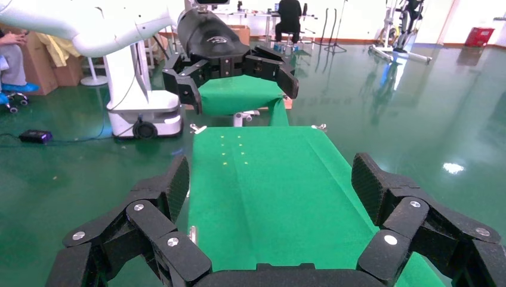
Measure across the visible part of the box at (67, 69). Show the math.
True size: about 29.4 cm
Opposite edges: (66, 60), (69, 86)
Apparent size = sqrt((69 - 66)^2 + (86 - 60)^2) = 26 px
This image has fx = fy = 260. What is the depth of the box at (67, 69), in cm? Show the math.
Depth = focal length * true size / apparent size = 260 * 29.4 / 26 = 294.0 cm
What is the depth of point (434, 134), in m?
2.372
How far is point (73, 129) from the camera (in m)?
2.215
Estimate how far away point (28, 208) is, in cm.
147.1
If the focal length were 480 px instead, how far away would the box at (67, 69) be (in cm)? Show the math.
Depth = focal length * true size / apparent size = 480 * 29.4 / 26 = 542.8 cm
